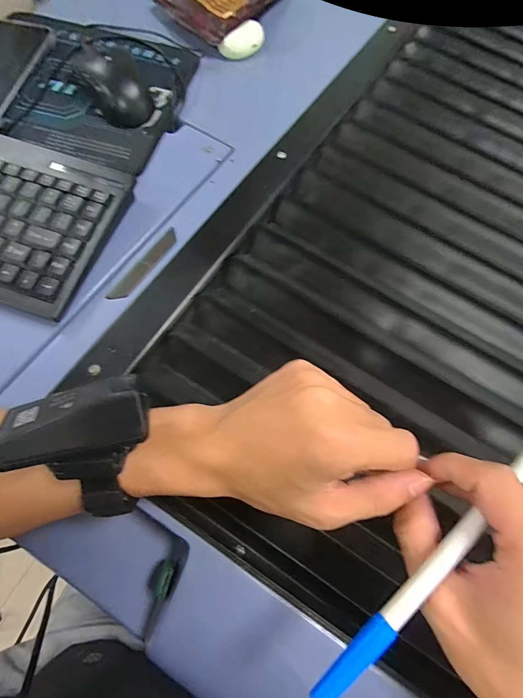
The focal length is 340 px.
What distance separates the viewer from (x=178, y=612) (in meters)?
0.22

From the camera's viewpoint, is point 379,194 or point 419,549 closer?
point 419,549

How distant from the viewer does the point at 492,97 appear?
0.41m

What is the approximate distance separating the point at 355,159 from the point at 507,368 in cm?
25.9

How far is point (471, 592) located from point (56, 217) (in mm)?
370

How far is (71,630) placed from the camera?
41.2 cm

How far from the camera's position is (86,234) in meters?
0.28

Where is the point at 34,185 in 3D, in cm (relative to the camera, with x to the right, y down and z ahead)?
(-19.3, -13.9, 28.9)

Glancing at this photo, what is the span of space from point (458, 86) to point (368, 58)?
0.12 metres

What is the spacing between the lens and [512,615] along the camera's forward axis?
0.14 metres

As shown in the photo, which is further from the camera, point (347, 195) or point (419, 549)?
point (347, 195)

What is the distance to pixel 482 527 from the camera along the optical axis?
0.544 feet

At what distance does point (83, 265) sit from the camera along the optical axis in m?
0.28

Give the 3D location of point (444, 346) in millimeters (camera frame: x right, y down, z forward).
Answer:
(166, -2, 309)

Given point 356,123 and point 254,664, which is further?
point 356,123

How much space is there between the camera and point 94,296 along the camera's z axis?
0.932ft

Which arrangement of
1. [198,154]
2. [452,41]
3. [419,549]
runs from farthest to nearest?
[452,41]
[198,154]
[419,549]

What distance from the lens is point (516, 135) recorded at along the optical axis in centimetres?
39.7

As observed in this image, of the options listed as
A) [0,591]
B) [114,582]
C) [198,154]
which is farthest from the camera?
[0,591]

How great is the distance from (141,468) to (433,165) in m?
0.41

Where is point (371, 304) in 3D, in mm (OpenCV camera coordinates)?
(102, -41, 315)

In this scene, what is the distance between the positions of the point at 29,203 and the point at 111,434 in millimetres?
235

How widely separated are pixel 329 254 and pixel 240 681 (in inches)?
13.08
